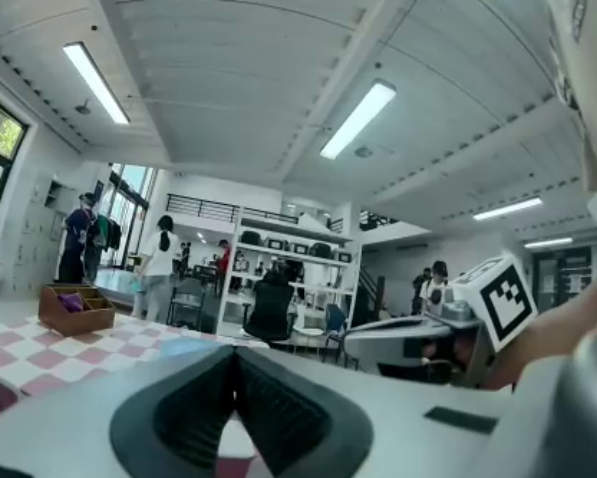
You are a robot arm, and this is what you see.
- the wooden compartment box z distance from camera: 1.2 ft
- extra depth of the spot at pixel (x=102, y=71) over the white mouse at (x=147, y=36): not in frame
